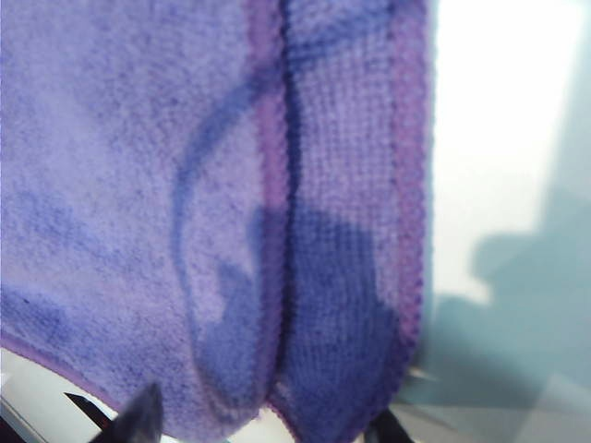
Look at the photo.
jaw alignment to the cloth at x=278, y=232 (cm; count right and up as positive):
(0.4, 3.6)
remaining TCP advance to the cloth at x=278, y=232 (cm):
0.8
